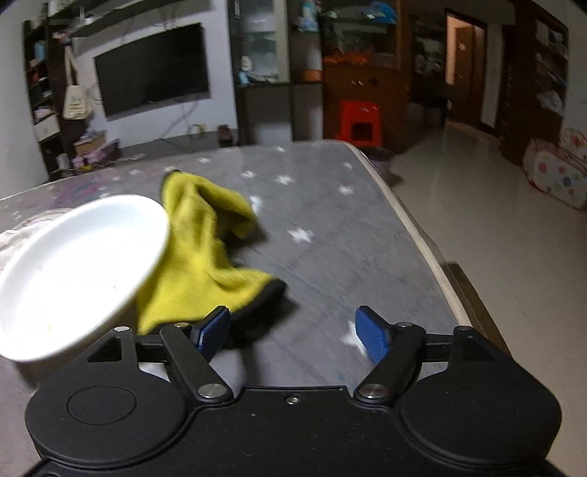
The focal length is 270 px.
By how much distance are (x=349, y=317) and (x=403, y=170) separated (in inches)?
87.33

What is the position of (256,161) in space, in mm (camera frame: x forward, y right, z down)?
(440, -61, -135)

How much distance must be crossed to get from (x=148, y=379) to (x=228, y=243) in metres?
0.211

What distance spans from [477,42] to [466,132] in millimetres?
1879

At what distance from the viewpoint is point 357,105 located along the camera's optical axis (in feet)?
5.872

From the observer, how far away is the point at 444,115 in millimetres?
3369

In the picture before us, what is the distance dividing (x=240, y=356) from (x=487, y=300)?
126.3 centimetres

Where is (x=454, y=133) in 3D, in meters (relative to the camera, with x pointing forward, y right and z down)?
(3.318, 2.387, -1.630)

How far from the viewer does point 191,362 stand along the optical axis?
0.067 m

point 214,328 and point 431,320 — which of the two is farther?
point 431,320

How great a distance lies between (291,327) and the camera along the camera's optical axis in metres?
0.182

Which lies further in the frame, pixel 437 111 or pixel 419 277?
pixel 437 111

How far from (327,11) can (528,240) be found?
229.7cm

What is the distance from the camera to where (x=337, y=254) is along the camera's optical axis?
0.243 m

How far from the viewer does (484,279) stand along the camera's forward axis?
3.639ft

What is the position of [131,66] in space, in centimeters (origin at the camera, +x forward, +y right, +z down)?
(167.1, -138.8, -150.9)

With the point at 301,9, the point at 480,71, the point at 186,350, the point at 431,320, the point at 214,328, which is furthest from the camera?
the point at 480,71

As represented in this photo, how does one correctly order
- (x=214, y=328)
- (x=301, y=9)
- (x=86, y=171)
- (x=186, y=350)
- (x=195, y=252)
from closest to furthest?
(x=186, y=350)
(x=214, y=328)
(x=195, y=252)
(x=301, y=9)
(x=86, y=171)

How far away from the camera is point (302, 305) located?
7.77 inches

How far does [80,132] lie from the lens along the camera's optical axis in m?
1.891

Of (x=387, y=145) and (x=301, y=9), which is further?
(x=387, y=145)

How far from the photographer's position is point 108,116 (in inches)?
75.92

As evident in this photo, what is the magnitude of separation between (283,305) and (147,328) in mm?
98
